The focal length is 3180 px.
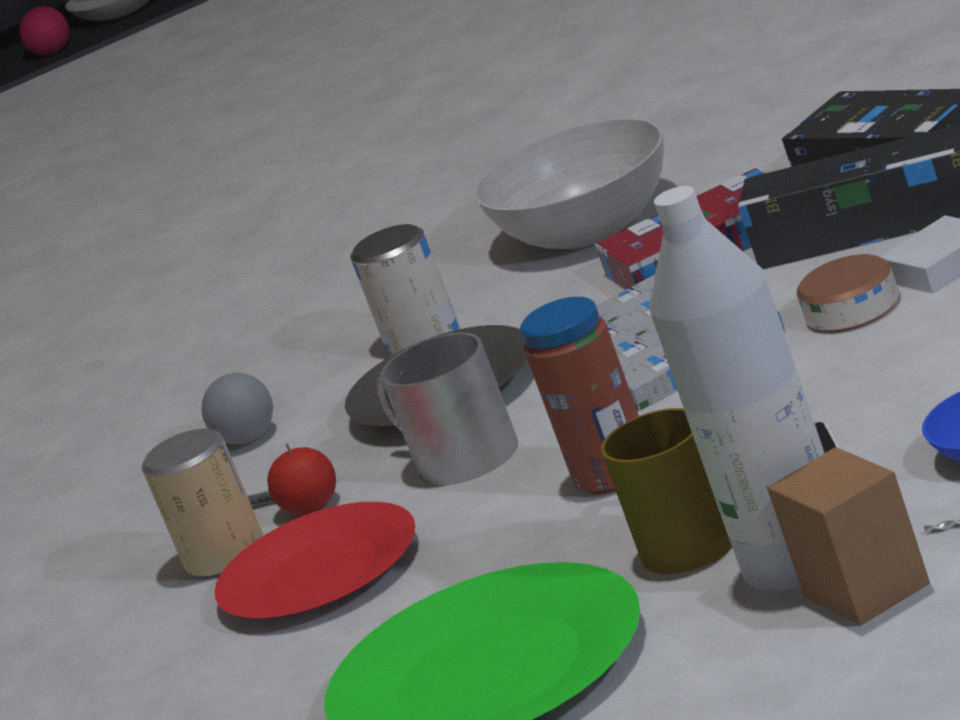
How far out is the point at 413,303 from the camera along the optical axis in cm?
298.5

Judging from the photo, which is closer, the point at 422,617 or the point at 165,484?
the point at 422,617

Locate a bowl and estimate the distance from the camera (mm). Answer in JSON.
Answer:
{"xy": [572, 175], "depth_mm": 3216}

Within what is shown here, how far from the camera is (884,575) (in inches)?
90.23

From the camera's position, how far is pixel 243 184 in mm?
3637

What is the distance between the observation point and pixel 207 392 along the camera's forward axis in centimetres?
294.6

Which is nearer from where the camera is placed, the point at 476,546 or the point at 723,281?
the point at 723,281

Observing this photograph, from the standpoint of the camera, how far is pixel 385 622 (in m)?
2.505

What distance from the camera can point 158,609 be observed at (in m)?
2.710

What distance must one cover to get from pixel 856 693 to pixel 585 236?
951mm

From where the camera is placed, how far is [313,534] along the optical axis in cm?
271.8

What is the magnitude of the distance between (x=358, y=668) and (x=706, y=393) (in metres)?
0.365

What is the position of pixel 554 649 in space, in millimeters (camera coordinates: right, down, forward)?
(56, 219, 2405)

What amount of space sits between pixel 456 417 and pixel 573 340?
18.6 cm

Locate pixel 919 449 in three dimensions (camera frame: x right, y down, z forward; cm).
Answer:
(34.6, 7.0, 250.5)

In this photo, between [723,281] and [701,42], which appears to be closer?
[723,281]

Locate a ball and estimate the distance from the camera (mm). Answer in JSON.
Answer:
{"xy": [237, 407], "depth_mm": 2926}

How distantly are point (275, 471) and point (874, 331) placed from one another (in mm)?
530

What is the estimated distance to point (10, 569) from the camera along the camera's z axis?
9.479 ft
